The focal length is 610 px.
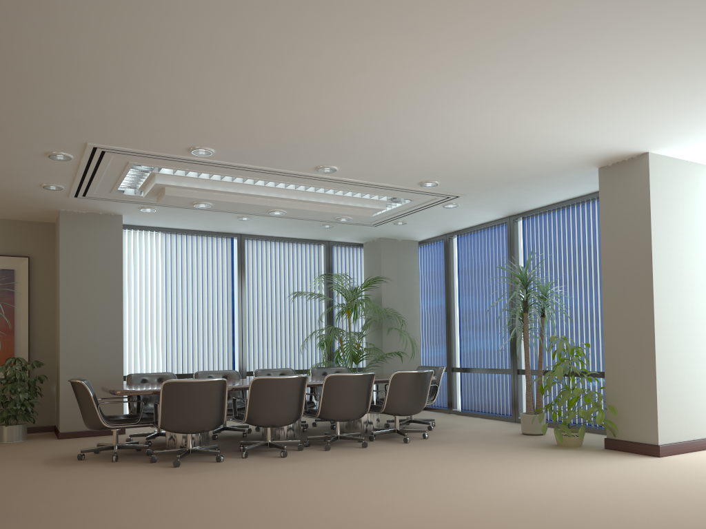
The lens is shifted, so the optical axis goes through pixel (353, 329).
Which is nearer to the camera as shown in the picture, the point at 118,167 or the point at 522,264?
the point at 118,167

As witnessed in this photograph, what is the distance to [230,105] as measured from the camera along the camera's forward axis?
15.6 feet

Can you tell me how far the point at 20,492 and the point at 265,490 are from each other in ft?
6.54

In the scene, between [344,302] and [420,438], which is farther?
[344,302]

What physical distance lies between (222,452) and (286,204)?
3.04 metres

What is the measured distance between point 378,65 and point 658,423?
435 cm

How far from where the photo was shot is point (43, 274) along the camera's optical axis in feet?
28.9

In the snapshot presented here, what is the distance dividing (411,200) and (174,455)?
429 centimetres

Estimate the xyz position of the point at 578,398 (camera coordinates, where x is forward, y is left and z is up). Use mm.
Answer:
(6990, -2588, -798)

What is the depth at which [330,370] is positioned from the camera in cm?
914

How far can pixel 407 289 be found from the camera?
424 inches

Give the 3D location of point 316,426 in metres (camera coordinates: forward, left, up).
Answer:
(8.79, 0.53, -1.40)

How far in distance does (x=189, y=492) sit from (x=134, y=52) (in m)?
3.22

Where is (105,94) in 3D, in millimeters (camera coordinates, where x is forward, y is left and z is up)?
(4517, 1841, 1743)

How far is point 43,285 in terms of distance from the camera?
879 centimetres

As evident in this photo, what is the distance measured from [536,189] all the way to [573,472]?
368 cm

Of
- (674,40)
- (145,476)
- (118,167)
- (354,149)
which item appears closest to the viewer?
(674,40)

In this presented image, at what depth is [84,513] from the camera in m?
4.26

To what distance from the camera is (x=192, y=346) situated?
31.6ft

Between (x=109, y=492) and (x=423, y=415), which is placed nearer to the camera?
(x=109, y=492)

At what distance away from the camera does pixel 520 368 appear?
8872mm

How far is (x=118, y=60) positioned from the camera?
3.99 meters

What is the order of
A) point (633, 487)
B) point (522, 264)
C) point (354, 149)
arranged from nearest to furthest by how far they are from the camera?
point (633, 487) < point (354, 149) < point (522, 264)
